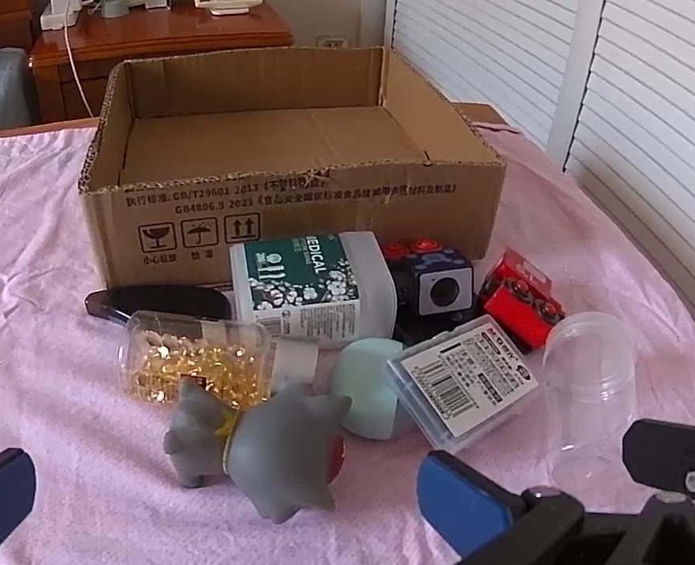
- the capsule jar at [203, 357] depth (from camera): 0.26 m.
- extra depth of the wooden nightstand at [156, 38] over the point at [574, 136]: 0.17 m.
- the black cube at [436, 286] → the red toy at [523, 298] length: 0.05 m.
- far object the grey toy animal at [259, 453] vs the white medical bottle at [314, 286]: The white medical bottle.
- the point at [465, 408]-to-black cube at [436, 286] depth gap: 0.06 m.
- real distance the open cardboard box at [298, 215] to the wooden nightstand at [156, 38]: 0.78 m.
- measured depth of the open cardboard box at [298, 215]: 0.34 m.
- the red toy at [523, 298] camera depth: 0.32 m.
